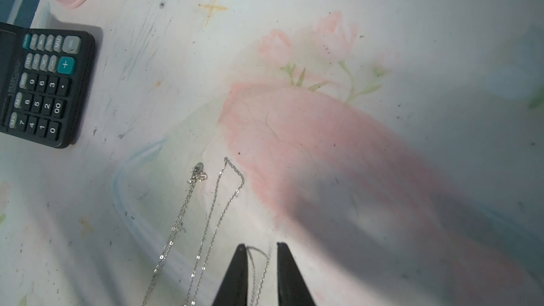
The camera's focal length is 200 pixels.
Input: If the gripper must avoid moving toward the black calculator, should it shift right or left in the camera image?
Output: right
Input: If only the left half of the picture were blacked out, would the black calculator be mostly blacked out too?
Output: yes
